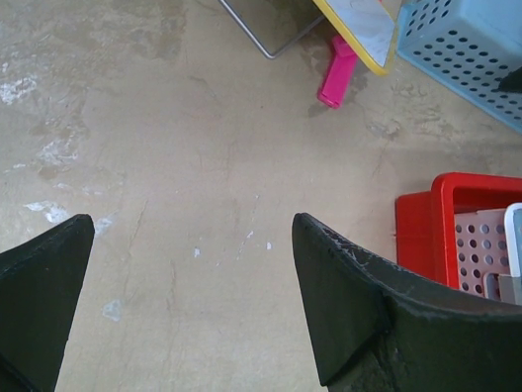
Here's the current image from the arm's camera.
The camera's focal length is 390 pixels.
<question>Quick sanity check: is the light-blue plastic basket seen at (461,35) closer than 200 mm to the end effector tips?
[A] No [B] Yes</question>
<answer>[A] No</answer>
